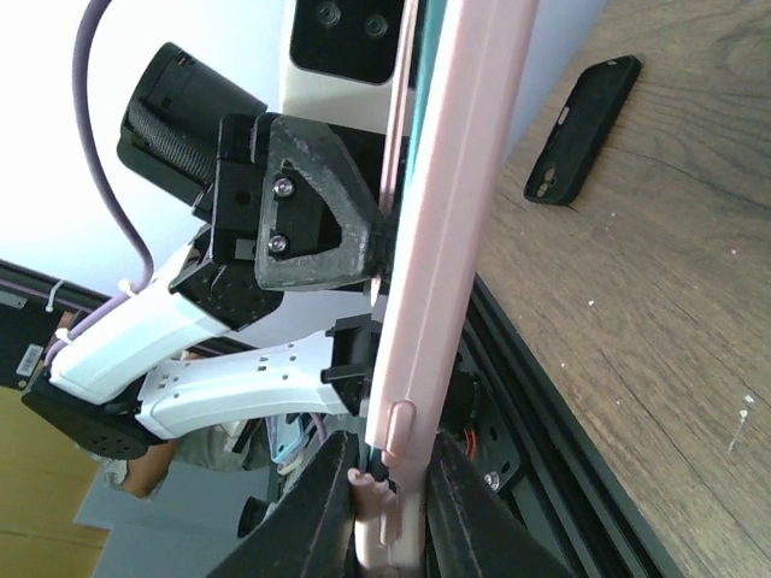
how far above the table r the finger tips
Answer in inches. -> 9.1 in
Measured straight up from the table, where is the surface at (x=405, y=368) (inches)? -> 9.6 in
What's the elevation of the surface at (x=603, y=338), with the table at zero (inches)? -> 0.0 in
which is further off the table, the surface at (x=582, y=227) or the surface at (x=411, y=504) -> the surface at (x=411, y=504)
